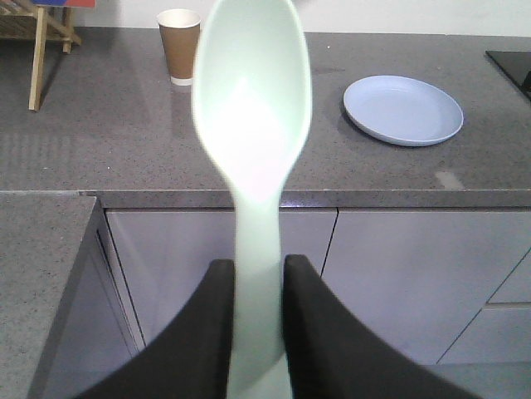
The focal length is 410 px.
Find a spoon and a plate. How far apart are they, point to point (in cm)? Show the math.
Spoon: at (251, 91), depth ≈ 15.7 cm
Plate: at (402, 111), depth ≈ 82.0 cm
Offset across the image ≈ 30.9 cm
Depth offset = 82.0 - 15.7 = 66.3 cm
Distance = √(offset across the image² + depth offset²) = √(30.9² + 66.3²) = 73.1 cm
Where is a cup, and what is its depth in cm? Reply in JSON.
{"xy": [179, 22], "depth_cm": 83.6}
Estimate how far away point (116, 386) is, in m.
0.06
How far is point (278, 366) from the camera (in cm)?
11.0
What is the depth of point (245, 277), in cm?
11.1
